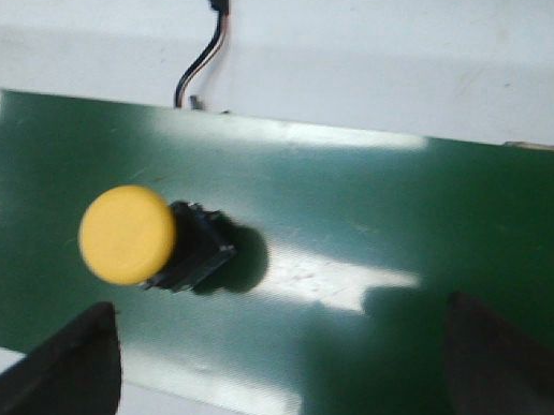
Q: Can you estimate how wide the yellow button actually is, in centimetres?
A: 3.3 cm
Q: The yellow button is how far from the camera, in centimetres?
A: 17.9 cm
